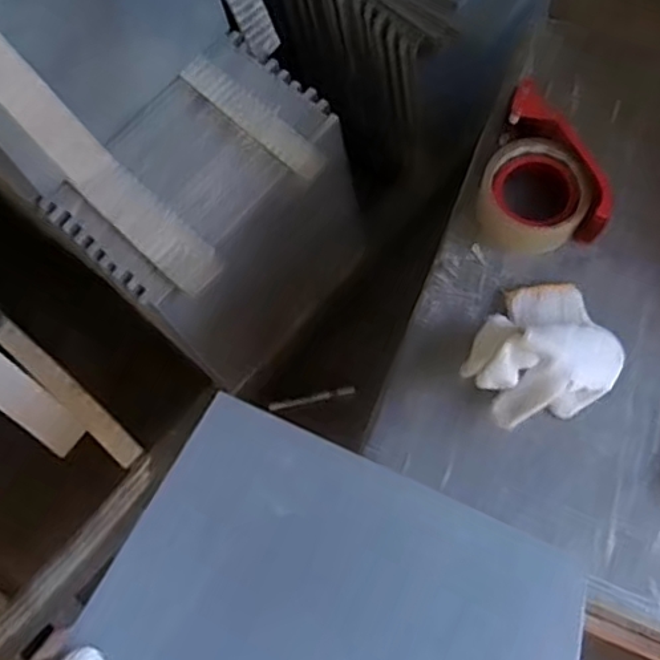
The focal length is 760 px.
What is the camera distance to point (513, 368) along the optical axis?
58.9 cm

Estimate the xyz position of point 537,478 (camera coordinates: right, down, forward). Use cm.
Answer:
(16.4, 11.7, 61.2)

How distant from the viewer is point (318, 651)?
0.502 meters

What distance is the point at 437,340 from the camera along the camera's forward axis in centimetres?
64.3

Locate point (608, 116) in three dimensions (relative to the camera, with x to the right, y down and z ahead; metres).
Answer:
(0.262, -0.201, 0.699)

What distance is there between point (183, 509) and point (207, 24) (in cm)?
59.2

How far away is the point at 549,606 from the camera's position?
21.14 inches

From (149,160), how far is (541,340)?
1.660 ft

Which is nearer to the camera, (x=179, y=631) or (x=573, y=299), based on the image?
(x=179, y=631)

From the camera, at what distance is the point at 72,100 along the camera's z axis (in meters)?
0.774

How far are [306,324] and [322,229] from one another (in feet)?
0.606

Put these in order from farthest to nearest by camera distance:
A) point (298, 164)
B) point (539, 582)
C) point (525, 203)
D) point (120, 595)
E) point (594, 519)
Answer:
point (298, 164) → point (525, 203) → point (594, 519) → point (539, 582) → point (120, 595)

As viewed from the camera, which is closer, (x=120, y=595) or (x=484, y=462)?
(x=120, y=595)

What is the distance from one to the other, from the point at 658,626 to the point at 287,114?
62.7 centimetres

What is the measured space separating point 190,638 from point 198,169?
20.92 inches

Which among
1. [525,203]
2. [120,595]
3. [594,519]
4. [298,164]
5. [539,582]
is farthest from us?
[298,164]

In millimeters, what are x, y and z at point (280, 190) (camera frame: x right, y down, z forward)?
(-56, -160, 852)

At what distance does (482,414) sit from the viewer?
620 mm

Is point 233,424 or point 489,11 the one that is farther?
point 489,11

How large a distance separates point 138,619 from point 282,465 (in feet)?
0.486

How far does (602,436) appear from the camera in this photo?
0.624 m

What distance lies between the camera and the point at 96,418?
1.075m

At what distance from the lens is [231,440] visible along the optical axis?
565mm
